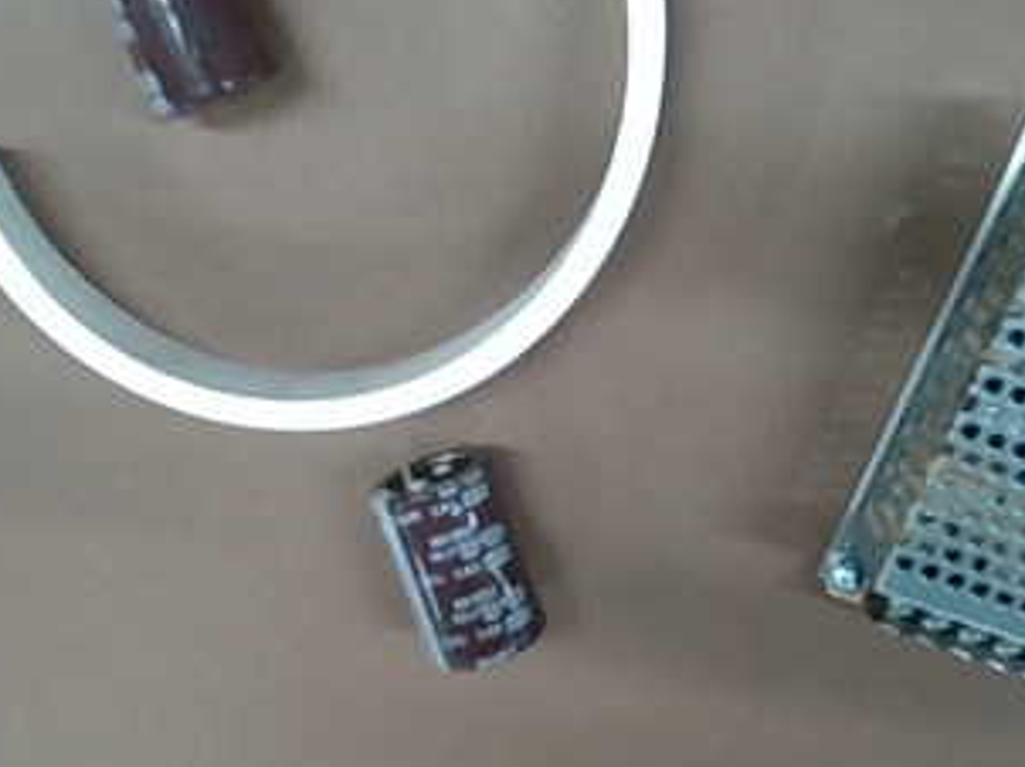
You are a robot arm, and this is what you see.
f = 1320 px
Quick one: is the small dark capacitor under 60 mm wide?
=> Yes
Give me the longest visible dimension of the small dark capacitor.
=> 52 mm
